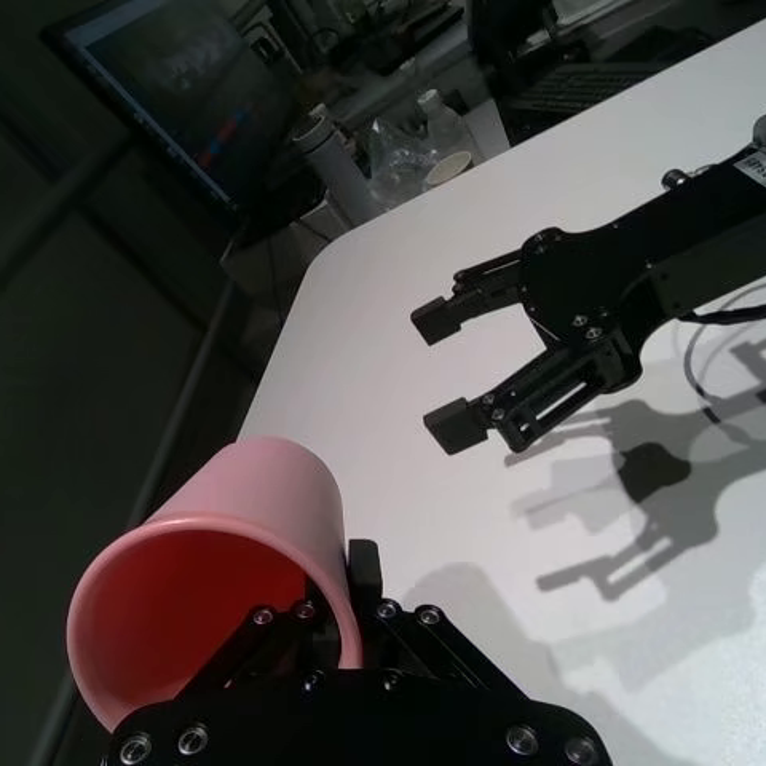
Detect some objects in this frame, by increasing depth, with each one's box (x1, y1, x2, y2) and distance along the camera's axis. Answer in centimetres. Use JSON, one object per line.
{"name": "paper cup", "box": [424, 150, 472, 190], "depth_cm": 94.5}
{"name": "plastic bottle", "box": [417, 89, 484, 164], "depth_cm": 94.7}
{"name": "computer monitor", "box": [43, 0, 295, 215], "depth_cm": 103.8}
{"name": "clear plastic bag", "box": [367, 118, 432, 209], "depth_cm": 104.7}
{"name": "black keyboard", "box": [507, 62, 669, 115], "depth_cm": 110.2}

